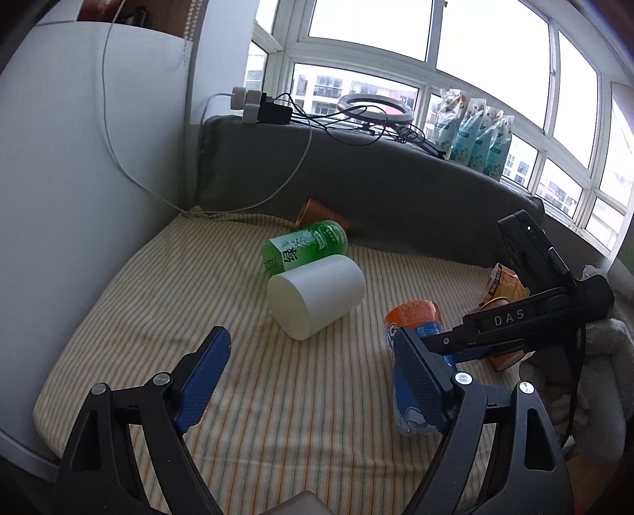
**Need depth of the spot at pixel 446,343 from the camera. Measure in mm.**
~152 millimeters

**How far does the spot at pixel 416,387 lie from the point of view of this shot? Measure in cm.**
~8.2 centimeters

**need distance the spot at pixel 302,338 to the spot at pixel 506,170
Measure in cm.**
~155.1 centimeters

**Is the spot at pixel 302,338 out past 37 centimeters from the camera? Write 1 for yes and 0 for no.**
0

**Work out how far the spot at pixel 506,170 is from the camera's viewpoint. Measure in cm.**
~104.0 centimeters

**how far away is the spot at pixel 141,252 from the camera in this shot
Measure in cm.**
~32.2 centimeters

